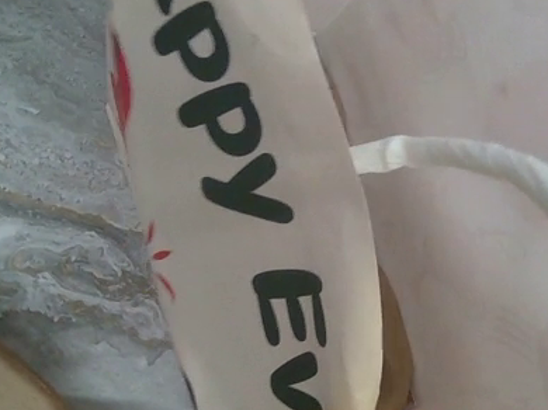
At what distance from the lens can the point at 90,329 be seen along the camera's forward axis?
12.26 inches

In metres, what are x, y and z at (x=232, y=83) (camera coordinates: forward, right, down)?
(0.097, -0.007, -0.021)

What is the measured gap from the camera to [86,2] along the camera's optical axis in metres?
0.33

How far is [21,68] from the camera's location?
0.31 metres

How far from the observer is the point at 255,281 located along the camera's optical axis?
105mm

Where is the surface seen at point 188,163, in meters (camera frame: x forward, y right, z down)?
(0.108, -0.016, -0.008)

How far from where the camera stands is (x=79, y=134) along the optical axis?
0.32 metres

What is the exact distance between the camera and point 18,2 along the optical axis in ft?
1.04

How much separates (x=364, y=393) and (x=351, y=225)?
0.03 meters

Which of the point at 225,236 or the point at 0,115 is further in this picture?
the point at 0,115

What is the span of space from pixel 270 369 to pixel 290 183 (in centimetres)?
3.8

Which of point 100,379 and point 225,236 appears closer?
point 225,236

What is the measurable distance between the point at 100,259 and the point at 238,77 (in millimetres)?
243

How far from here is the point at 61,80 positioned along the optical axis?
1.045 feet

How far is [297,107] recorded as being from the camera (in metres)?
0.09

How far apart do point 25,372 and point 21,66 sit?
0.16 m

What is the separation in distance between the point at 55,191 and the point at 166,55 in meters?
0.23

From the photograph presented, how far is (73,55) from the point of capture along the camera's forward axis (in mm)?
322

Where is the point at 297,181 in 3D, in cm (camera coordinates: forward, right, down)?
(9.4, 0.4, -0.4)

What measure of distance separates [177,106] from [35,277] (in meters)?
0.23
